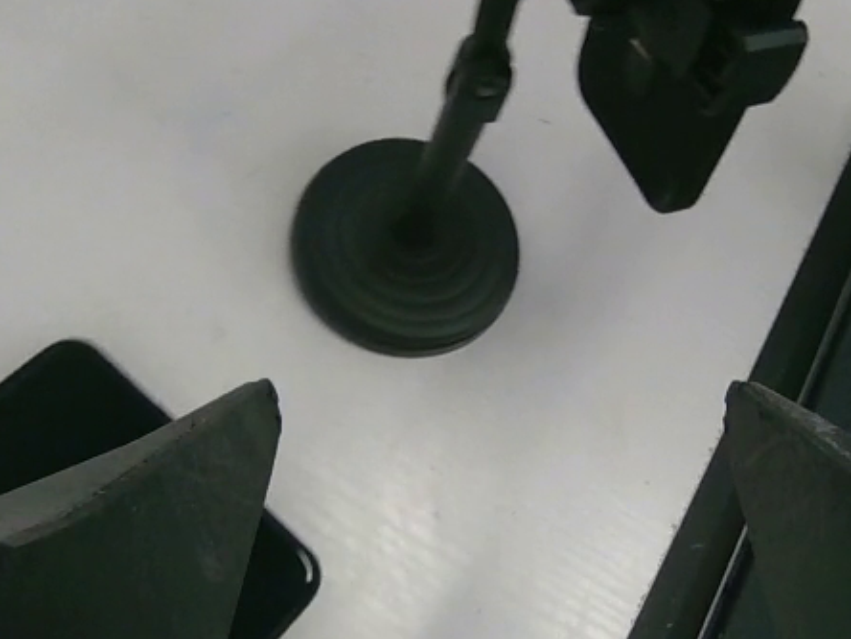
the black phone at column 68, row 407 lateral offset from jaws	left: 0.177 meters
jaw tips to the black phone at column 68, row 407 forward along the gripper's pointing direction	0.080 meters
